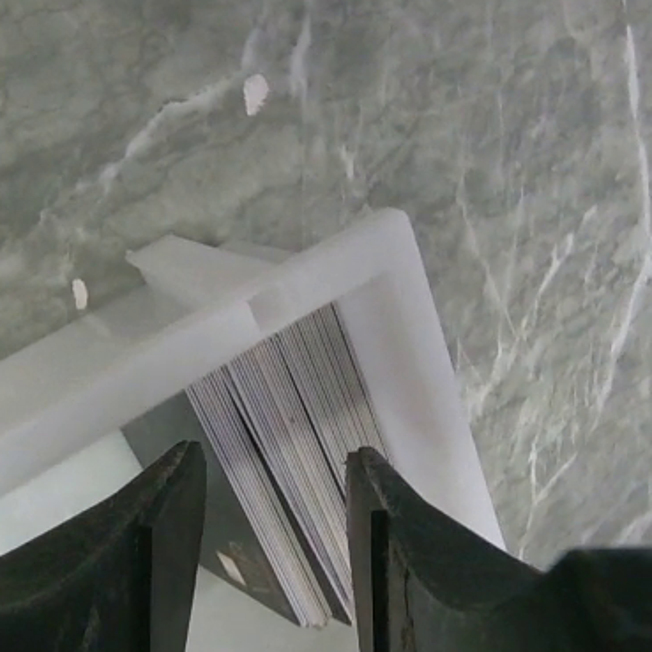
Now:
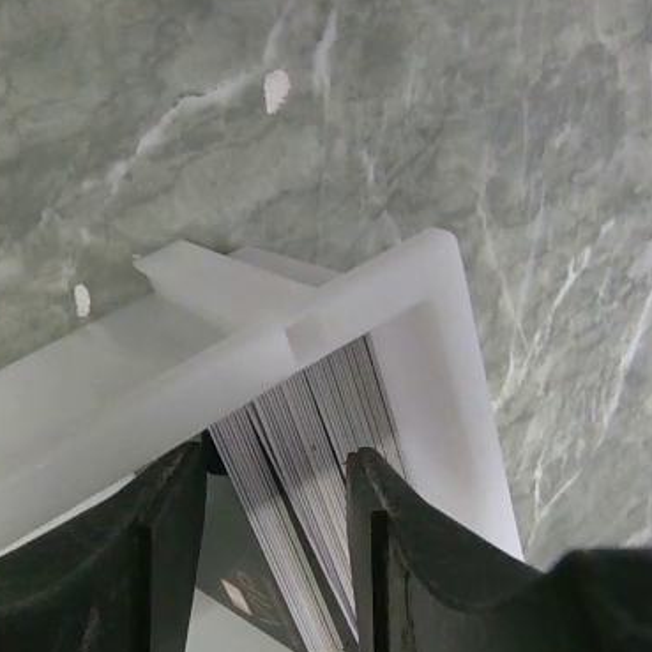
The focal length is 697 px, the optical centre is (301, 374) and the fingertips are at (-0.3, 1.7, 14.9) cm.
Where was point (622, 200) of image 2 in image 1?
[603, 188]
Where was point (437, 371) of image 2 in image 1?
[403, 343]
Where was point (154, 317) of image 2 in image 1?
[147, 307]
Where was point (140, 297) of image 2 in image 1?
[133, 289]
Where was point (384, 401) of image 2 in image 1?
[357, 372]
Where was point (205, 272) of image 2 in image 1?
[188, 260]
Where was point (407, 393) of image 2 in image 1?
[377, 364]
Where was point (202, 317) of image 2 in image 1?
[185, 302]
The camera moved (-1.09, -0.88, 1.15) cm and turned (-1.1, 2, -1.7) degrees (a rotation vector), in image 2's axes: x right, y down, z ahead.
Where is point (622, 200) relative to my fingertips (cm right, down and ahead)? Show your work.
Same point in image 1: (603, 188)
Lens distortion: small
Without the rotation = (603, 188) rotated by (1.1, -2, 1.7) degrees = (581, 185)
Disparity in x = 581 - 622 = -41 px
Pixels from centre = 581 - 301 = 280 px
Depth = (focal length * move right - pixels from centre * move ahead) / disparity = (697 * (-1.09) - 280 * 1.15) / (-41) = (-759.73 - 322) / (-41) = -1081.73 / (-41) = 26.4 cm
Right of the camera = (x - centre x) * depth / focal length = (622 - 301) * 26.4 / 697 = 12.2 cm
Down from the camera = (y - centre y) * depth / focal length = (200 - 374) * 26.4 / 697 = -6.6 cm
Offset = (right, down, depth) - fingertips = (12.2, -6.6, 26.4) - (-0.3, 1.7, 14.9) = (12.5, -8.3, 11.5) cm
Between the fingers? no
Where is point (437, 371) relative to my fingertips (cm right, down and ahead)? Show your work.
Same point in image 1: (403, 343)
Lens distortion: small
Without the rotation = (403, 343) rotated by (1.1, -2, 1.7) degrees = (379, 332)
Disparity in x = 379 - 437 = -58 px
Pixels from centre = 379 - 301 = 78 px
Depth = (focal length * move right - pixels from centre * move ahead) / disparity = (697 * (-1.09) - 78 * 1.15) / (-58) = (-759.73 - 89.7) / (-58) = -849.43 / (-58) = 14.6 cm
Right of the camera = (x - centre x) * depth / focal length = (437 - 301) * 14.6 / 697 = 2.8 cm
Down from the camera = (y - centre y) * depth / focal length = (371 - 374) * 14.6 / 697 = -0.1 cm
Offset = (right, down, depth) - fingertips = (2.8, -0.1, 14.6) - (-0.3, 1.7, 14.9) = (3.1, -1.8, -0.3) cm
Between the fingers? maybe
